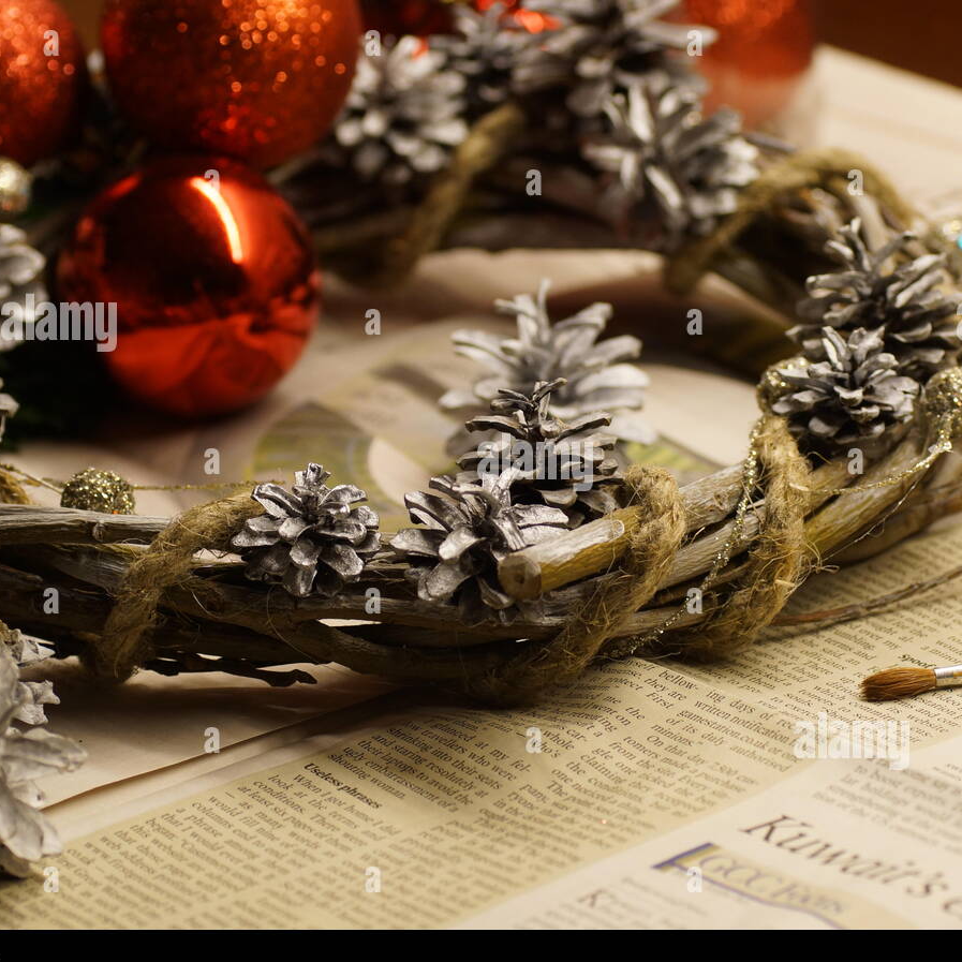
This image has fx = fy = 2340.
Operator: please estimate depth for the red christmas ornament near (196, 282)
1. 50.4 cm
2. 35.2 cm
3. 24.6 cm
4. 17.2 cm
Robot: 1.
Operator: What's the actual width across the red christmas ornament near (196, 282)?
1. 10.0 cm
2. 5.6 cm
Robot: 2.
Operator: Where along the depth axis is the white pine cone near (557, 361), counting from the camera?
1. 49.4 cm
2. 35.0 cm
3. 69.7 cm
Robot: 1.
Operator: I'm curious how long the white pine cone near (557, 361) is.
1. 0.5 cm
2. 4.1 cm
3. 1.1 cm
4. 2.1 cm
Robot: 2.
